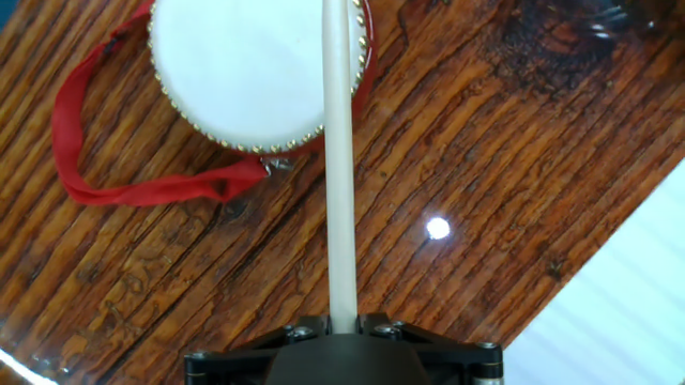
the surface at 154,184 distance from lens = 48 centimeters
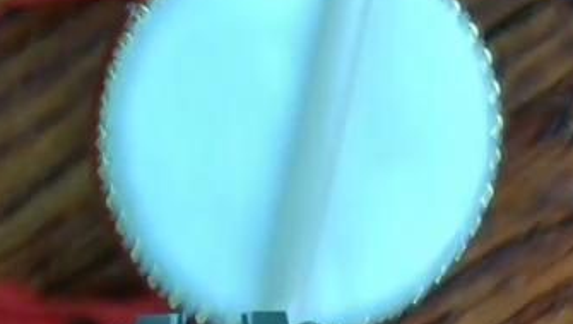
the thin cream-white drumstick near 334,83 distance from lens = 30 centimeters
